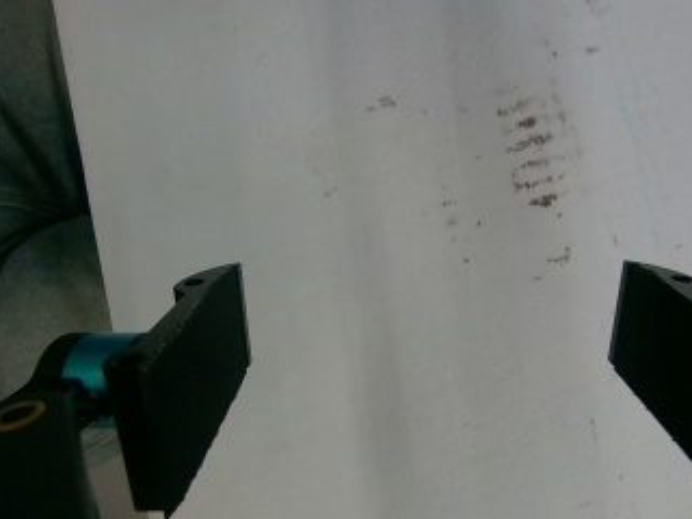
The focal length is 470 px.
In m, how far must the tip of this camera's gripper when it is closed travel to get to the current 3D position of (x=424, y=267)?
0.143

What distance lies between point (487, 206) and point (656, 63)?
13.5 centimetres

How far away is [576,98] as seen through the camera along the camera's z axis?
0.852 ft

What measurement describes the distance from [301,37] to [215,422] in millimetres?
229

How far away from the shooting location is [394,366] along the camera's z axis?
0.248 meters

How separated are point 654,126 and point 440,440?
217mm

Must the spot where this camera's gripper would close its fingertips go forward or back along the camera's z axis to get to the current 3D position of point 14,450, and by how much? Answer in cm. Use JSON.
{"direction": "back", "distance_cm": 5.6}

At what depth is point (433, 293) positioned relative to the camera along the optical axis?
9.89 inches

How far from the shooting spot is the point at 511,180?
25.6cm

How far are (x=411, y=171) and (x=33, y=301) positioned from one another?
272mm

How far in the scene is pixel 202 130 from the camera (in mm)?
254

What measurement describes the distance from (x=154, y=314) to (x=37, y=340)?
0.134 m

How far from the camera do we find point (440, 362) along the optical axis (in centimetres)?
24.9

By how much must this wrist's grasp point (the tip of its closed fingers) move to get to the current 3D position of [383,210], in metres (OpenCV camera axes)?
(0.004, -0.033, 0.142)

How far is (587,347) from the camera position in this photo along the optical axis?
0.251 m

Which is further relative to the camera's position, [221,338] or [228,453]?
[228,453]

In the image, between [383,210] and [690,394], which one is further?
[383,210]

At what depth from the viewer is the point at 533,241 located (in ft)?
0.834

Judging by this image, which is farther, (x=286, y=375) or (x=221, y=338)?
(x=286, y=375)

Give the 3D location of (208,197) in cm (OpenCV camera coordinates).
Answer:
(-7.1, -3.2, 25.2)

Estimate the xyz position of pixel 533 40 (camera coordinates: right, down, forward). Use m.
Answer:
(0.107, -0.126, 0.261)

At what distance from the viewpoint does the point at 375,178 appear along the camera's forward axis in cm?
25.5

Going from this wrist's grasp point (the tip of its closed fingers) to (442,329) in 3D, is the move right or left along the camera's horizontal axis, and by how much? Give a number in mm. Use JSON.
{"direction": "right", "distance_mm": 35}

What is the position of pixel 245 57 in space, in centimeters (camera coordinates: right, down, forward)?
(-5.4, -10.9, 25.7)

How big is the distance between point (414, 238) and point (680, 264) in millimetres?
155
